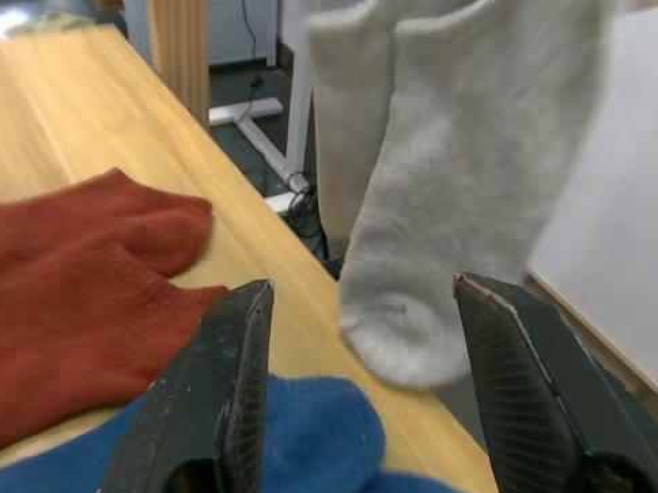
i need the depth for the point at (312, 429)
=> 210 mm.
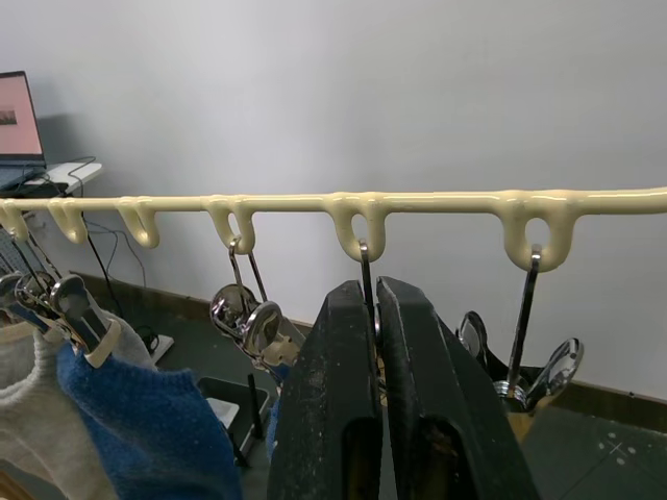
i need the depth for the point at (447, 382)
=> 64 mm.
